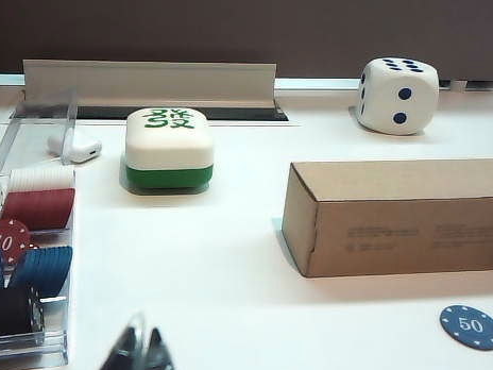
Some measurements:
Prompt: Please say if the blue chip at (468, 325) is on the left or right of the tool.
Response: From what I can see, right.

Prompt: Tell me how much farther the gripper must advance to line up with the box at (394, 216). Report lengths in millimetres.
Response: About 224 millimetres.

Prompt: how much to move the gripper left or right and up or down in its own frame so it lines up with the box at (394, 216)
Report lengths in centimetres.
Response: Move 15.8 centimetres right and 13.1 centimetres down.

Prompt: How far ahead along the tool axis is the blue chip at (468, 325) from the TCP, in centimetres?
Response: 16.8 centimetres in the pointing direction.

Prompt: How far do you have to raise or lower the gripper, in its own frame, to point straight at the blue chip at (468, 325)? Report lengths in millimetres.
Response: It's 181 millimetres down.

